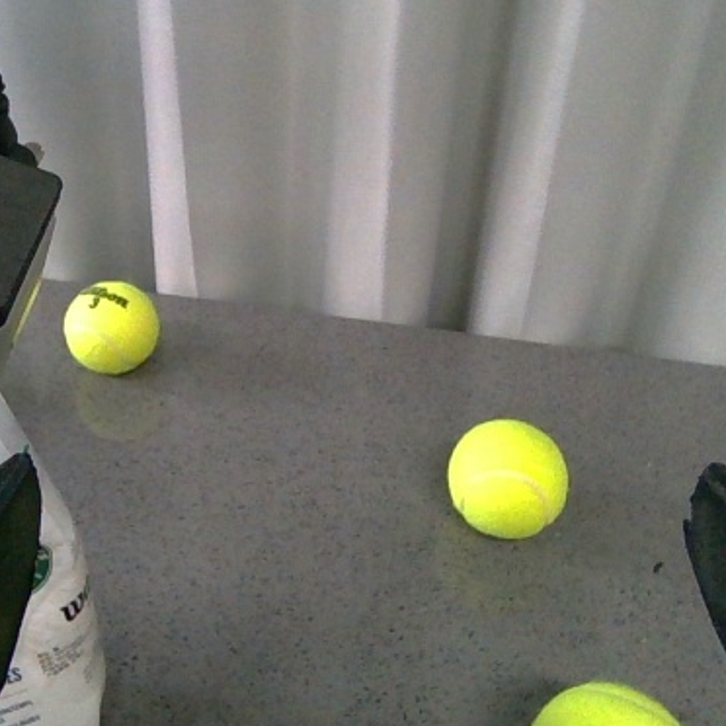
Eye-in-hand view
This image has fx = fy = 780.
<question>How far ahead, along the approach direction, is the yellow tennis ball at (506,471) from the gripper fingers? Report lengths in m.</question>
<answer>~0.25 metres</answer>
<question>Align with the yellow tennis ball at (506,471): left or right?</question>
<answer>right</answer>
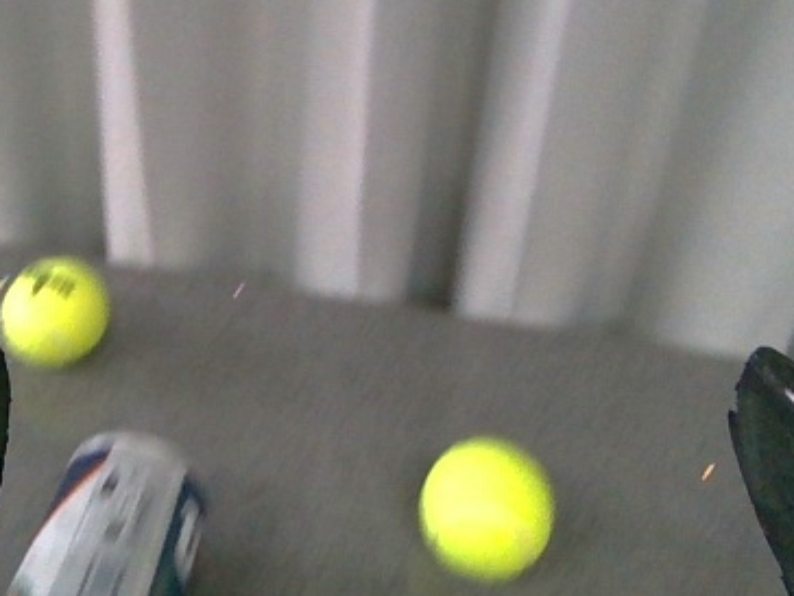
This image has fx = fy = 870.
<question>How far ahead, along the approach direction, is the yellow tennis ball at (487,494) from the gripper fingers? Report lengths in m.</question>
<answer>~0.22 metres</answer>
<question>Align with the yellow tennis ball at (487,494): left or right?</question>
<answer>right</answer>
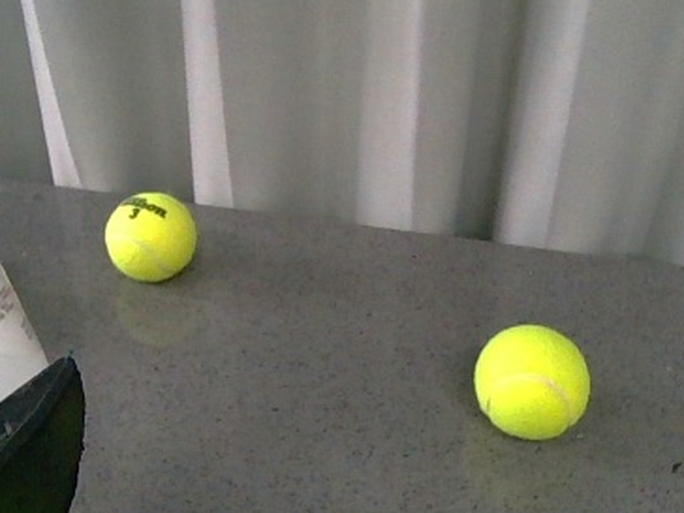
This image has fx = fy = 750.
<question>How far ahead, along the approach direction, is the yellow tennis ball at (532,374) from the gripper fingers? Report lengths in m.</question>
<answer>~0.25 metres</answer>
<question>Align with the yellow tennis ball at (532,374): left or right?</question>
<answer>right</answer>
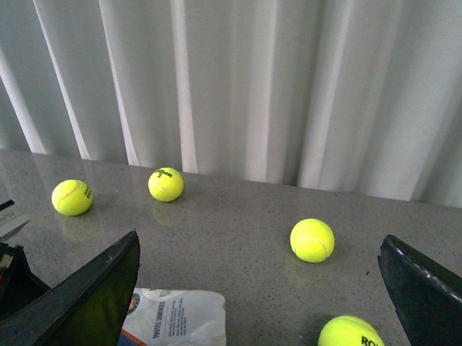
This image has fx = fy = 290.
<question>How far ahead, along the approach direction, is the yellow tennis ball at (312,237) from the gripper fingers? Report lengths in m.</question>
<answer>~0.25 metres</answer>
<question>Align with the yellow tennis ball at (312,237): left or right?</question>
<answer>right</answer>
